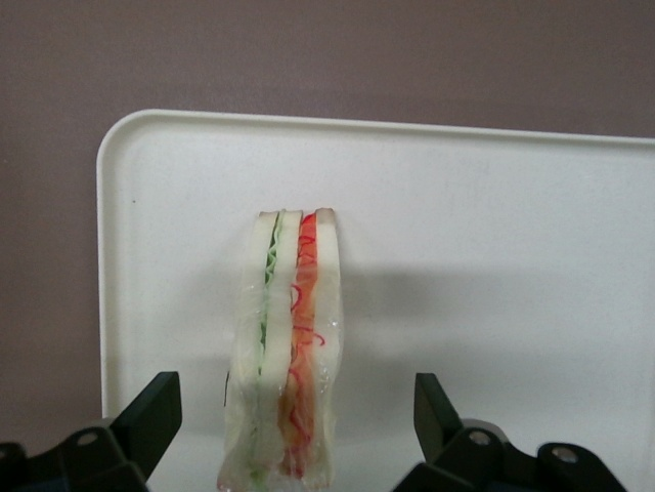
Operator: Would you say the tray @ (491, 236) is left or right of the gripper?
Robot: Right.
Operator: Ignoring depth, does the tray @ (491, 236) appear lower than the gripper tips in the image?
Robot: No.
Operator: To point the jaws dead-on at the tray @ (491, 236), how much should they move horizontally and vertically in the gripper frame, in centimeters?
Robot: Right: 11.6 cm, up: 4.6 cm.
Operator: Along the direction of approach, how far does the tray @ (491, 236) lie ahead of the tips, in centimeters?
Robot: 9.8 cm.
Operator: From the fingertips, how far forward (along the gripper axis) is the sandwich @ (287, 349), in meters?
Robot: 0.007 m.
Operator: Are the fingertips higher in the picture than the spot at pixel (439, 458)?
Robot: Yes.
